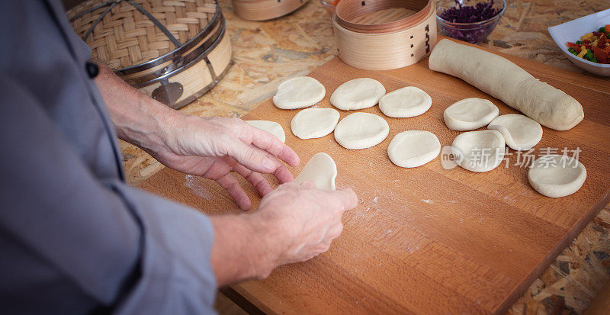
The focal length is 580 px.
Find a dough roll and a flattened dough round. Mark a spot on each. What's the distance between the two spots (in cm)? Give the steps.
Dough roll: pixel (508, 83), depth ≈ 81.5 cm
Flattened dough round: pixel (557, 175), depth ≈ 71.4 cm
Offset across the image ≈ 12.9 cm
Depth offset = 81.5 − 71.4 = 10.1 cm
Straight-line distance = √(offset across the image² + depth offset²) = √(12.9² + 10.1²) = 16.4 cm
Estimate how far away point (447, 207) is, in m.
0.713
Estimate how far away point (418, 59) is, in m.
0.950
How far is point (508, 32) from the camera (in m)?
1.019
